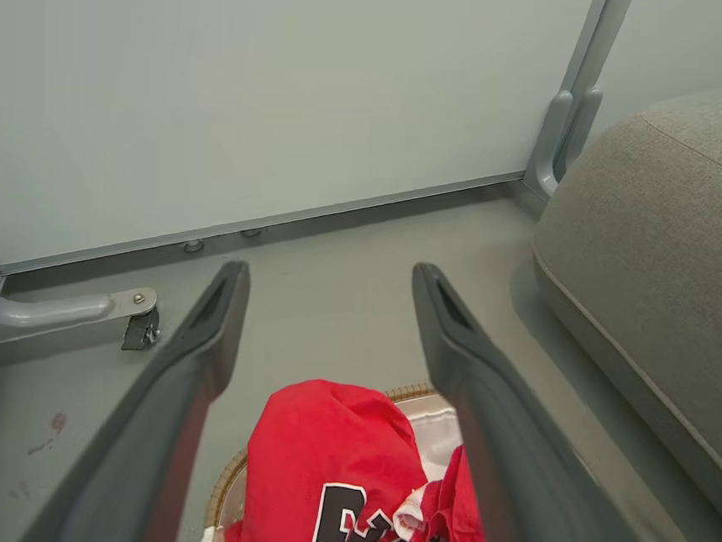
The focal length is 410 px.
Q1. In this image, which is closer: pixel column 606, row 280 or pixel column 379, row 376?
A1. pixel column 606, row 280

Q2. In this image, which is closer: pixel column 497, row 68 or pixel column 386, row 45?
A2. pixel column 386, row 45

Q3. Looking at this photo, what's the depth of pixel column 174, row 217 in cm? Round it.
A3. roughly 61 centimetres

Q4. How far is pixel column 253, row 178 from where the picture was taken in cm? Round it.
A4. roughly 62 centimetres

Q5. What's the distance from my viewpoint to pixel column 263, row 321 in cm? Round it.
A5. roughly 63 centimetres

